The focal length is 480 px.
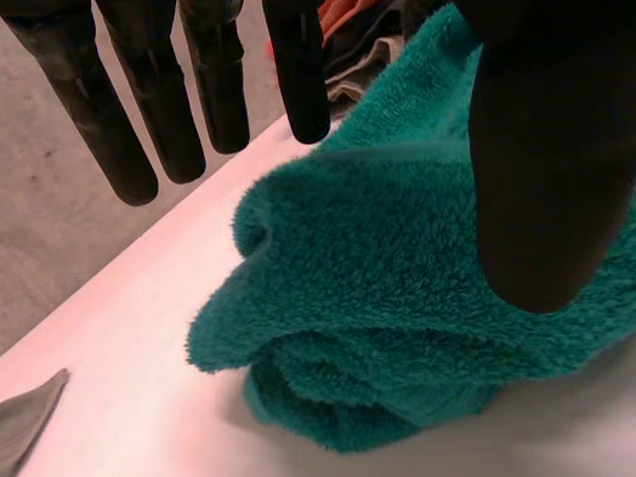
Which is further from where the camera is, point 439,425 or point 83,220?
point 83,220

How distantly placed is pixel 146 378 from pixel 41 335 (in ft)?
1.070

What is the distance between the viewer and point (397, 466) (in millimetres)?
174

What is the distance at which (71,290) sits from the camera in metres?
0.654

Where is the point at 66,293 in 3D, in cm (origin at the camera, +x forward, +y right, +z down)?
(65.0, -35.4, 7.7)

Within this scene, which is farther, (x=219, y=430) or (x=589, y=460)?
(x=219, y=430)

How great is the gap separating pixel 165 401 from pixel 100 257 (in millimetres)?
465

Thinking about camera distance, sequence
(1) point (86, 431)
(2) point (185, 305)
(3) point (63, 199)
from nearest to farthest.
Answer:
(1) point (86, 431)
(2) point (185, 305)
(3) point (63, 199)

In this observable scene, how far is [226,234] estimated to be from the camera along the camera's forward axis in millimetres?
483

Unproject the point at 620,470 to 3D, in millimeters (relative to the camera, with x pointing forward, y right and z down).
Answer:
(138, 88, 68)

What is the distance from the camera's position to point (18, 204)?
61.6 centimetres

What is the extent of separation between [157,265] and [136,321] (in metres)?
0.121

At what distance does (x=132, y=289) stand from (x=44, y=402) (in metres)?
0.168

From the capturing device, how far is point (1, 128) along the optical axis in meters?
0.608

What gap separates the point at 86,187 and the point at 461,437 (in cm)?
65.2

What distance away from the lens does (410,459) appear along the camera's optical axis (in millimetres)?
174

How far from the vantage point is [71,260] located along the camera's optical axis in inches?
25.84

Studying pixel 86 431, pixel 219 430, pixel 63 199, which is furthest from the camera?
pixel 63 199

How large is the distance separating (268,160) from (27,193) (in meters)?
0.328

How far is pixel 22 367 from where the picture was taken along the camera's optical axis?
0.498 meters

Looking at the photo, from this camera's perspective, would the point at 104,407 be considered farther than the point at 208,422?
Yes

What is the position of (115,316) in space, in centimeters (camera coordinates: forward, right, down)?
(45.7, -19.9, 7.7)

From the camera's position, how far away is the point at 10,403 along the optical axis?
1.188 feet
